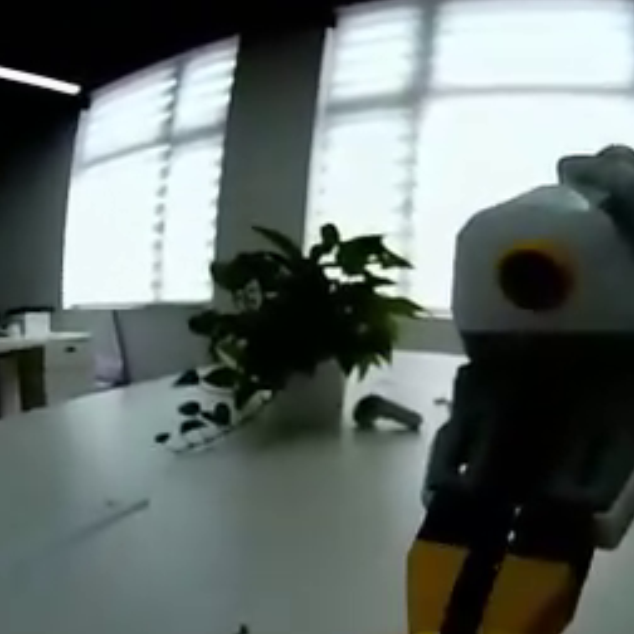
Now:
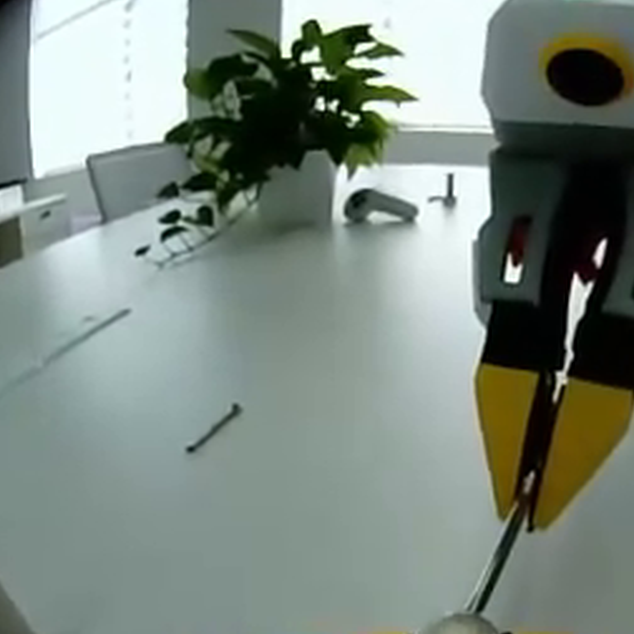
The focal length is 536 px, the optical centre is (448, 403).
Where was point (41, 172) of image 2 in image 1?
[69, 304]
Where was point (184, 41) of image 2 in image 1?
[215, 201]
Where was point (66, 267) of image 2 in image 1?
[89, 433]
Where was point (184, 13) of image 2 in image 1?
[217, 172]
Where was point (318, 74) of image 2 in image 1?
[333, 274]
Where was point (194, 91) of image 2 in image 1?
[220, 280]
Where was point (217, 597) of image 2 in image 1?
out of view
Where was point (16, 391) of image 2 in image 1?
[43, 562]
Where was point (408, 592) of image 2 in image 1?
out of view
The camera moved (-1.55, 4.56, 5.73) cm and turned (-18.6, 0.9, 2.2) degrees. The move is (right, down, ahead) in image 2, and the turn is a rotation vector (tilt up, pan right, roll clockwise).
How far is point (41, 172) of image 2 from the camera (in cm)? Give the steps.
Same point in image 1: (69, 304)
Lens distortion: too large to triangulate
Estimated depth ≈ 284.6 cm
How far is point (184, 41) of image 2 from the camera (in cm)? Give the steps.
Same point in image 1: (215, 201)
Lens distortion: too large to triangulate
Estimated depth ≈ 220.0 cm
